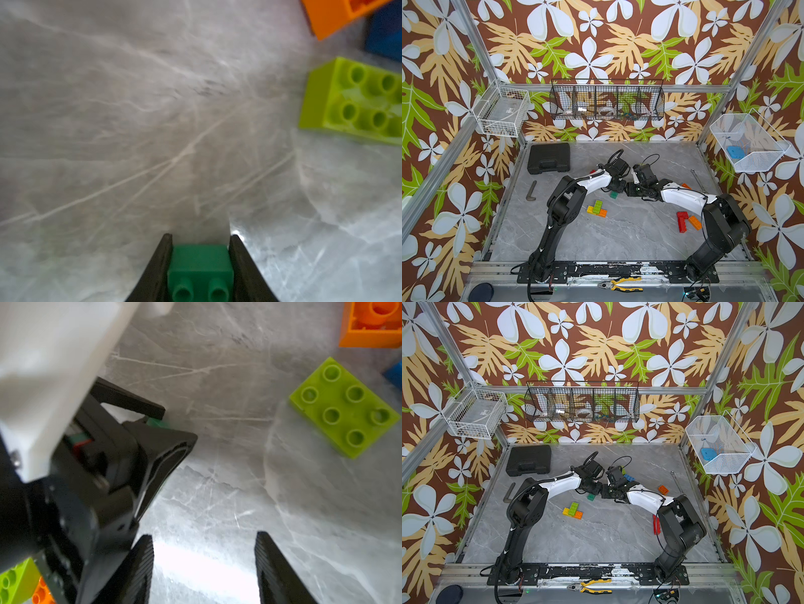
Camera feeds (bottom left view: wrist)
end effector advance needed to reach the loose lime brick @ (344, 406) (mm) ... 50
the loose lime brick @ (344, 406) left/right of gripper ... right
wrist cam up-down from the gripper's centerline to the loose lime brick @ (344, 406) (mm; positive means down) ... -43
